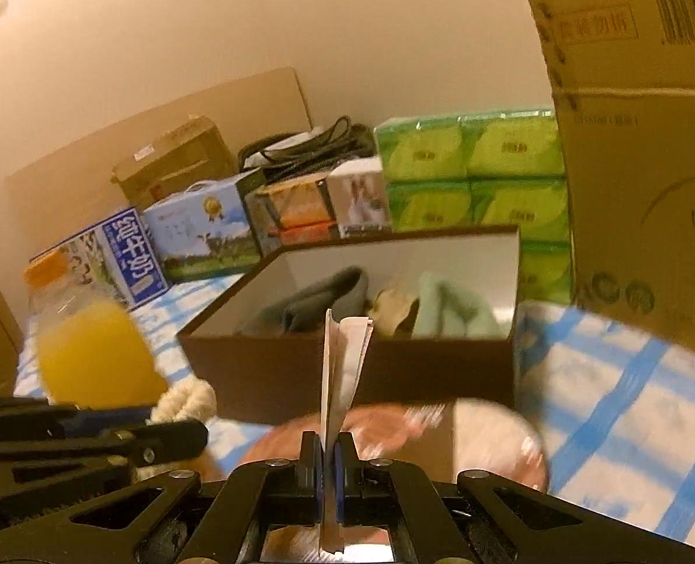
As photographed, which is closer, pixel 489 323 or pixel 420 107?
pixel 489 323

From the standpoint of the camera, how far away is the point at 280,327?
52.1cm

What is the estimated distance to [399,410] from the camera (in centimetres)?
30.3

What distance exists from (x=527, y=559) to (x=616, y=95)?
0.436 meters

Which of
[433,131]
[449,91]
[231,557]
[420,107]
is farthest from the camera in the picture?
[420,107]

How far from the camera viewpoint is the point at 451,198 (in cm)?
57.1

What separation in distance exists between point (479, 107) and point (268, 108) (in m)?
1.016

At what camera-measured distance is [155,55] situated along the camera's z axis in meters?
1.536

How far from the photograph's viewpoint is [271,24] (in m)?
1.755

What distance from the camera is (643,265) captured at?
0.395 m

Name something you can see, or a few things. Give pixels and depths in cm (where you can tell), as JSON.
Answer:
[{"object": "thin white folded sheet", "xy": [340, 366]}, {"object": "blue-and-white checked cloth", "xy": [647, 431], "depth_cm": 30.1}]

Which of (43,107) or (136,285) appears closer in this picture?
(136,285)

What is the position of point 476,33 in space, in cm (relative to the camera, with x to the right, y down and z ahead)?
(35.2, -68.1, 101.2)

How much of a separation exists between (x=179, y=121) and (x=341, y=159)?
0.728 meters

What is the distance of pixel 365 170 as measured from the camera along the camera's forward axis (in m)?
0.674

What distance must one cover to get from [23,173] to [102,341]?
1611 millimetres

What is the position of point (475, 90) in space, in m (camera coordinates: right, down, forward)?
(0.361, -0.550, 1.119)

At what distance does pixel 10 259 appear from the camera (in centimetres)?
138.5
